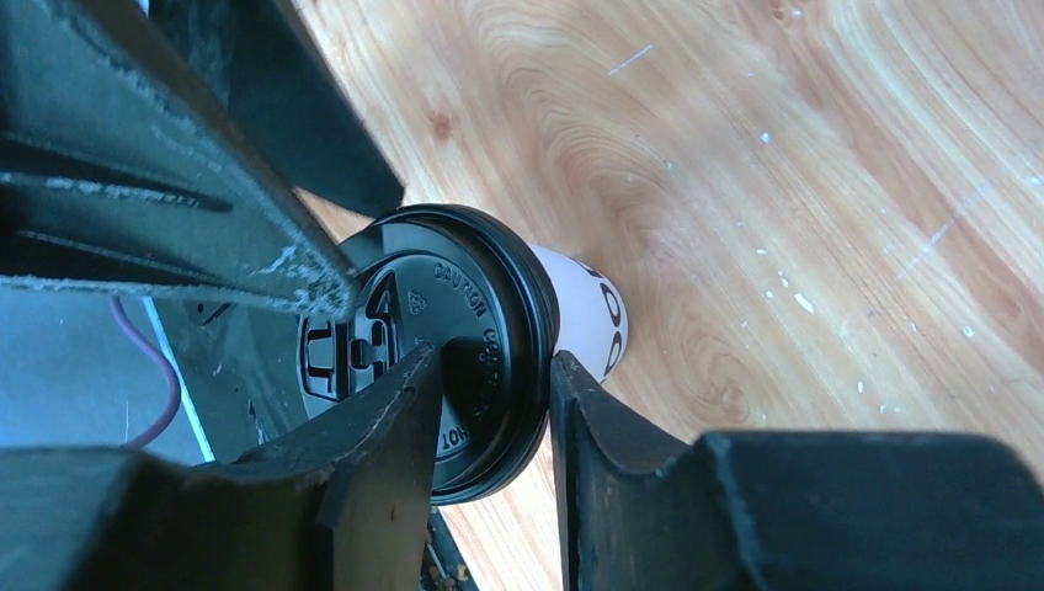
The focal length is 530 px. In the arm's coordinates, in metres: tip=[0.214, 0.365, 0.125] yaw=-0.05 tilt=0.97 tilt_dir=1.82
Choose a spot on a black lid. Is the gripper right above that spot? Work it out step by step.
Black lid: at (458, 294)
Where the gripper would land: (495, 356)
Error right in the image ≈ -0.005 m
Error up in the image ≈ 0.017 m
Image right, in the arm's axes = (cos(yaw), sin(yaw)) = (cos(-0.05), sin(-0.05)) = (0.999, -0.050)
Image up, in the arm's axes = (-sin(yaw), cos(yaw)) = (0.050, 0.999)
Move = error right × image right + error up × image up = -0.005 × (0.999, -0.050) + 0.017 × (0.050, 0.999) = (-0.004, 0.017) m
New position = tip + move = (0.214, 0.365) + (-0.004, 0.017) = (0.210, 0.382) m
Distance to move = √((-0.004)² + 0.017²) = 0.017 m
Lined up (within 0.02 m)? 0.017 < 0.02, so yes
